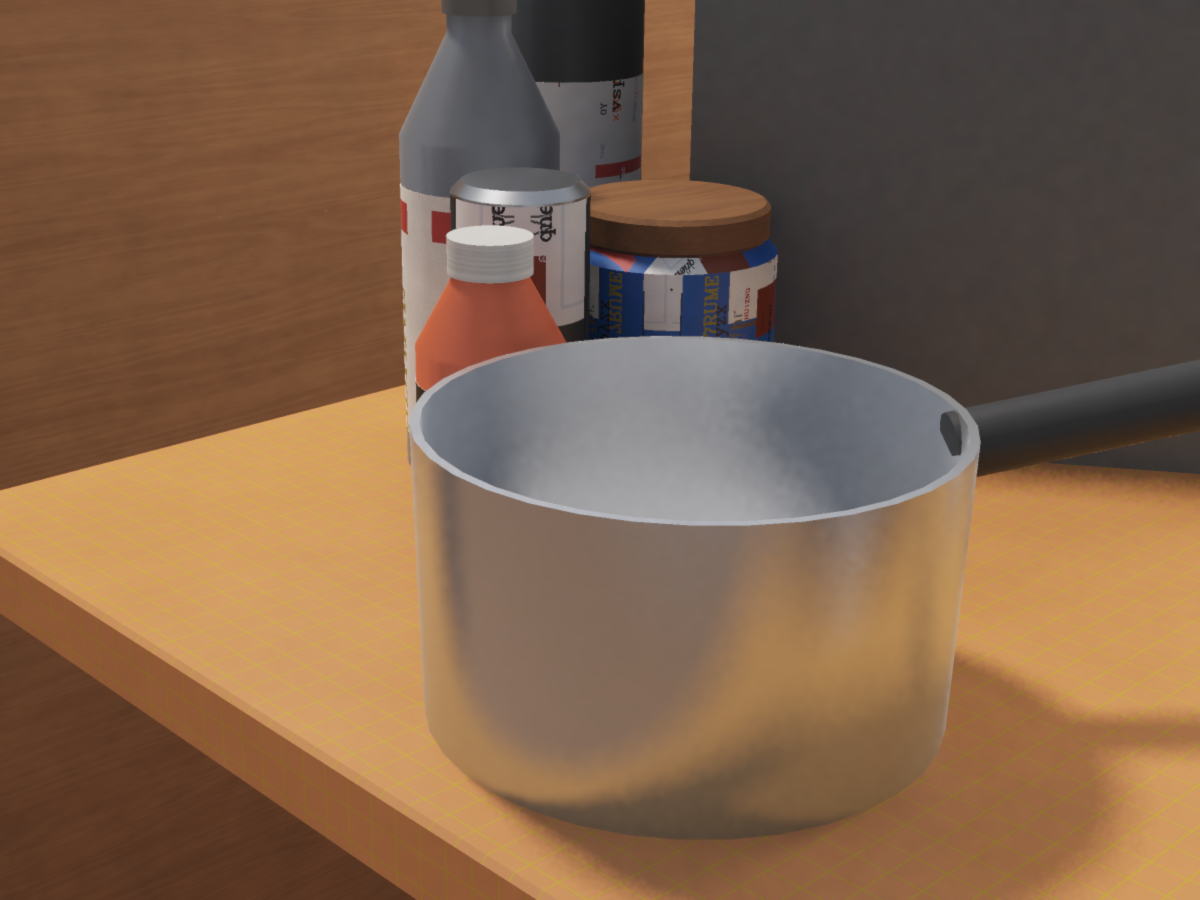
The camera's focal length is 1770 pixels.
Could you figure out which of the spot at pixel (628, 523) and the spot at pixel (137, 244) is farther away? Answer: The spot at pixel (137, 244).
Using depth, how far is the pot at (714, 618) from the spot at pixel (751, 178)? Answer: Around 13.1 inches.
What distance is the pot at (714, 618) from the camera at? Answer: Around 18.3 inches.
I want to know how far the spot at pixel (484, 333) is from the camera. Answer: Around 23.7 inches.
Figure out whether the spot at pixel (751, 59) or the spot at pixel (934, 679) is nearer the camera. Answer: The spot at pixel (934, 679).
